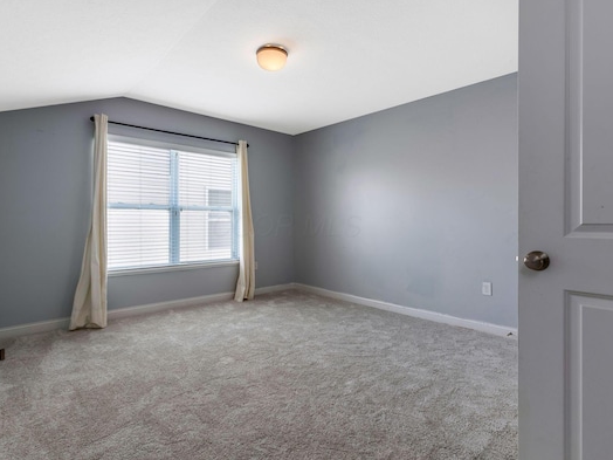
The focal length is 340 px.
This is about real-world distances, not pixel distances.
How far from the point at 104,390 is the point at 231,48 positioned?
8.44 feet

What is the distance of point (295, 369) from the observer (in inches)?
97.7

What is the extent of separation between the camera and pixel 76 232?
3.38m

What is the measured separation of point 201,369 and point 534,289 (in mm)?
2127

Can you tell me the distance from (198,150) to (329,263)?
230cm

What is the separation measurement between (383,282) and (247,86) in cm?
268

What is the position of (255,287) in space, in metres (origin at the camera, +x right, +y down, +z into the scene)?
(-0.73, 0.81, 4.83)

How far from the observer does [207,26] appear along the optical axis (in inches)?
90.7

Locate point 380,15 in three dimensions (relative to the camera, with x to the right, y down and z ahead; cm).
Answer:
(48, -139, 224)

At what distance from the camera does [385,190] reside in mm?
4155

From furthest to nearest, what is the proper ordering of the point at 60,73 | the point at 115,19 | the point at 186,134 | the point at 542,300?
the point at 186,134 → the point at 60,73 → the point at 115,19 → the point at 542,300

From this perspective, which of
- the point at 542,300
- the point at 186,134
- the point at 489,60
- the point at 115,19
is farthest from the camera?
the point at 186,134

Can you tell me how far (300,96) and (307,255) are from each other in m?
2.33

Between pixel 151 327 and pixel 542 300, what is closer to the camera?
pixel 542 300

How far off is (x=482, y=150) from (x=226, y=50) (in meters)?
2.52

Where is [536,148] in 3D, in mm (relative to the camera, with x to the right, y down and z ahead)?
(764, -275, 1192)

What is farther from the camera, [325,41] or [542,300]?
[325,41]

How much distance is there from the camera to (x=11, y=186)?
9.84ft

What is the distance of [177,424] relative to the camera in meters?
1.79

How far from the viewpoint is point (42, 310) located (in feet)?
10.4

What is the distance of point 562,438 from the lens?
1.16 meters

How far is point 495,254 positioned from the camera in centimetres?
336

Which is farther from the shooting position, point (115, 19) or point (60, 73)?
point (60, 73)
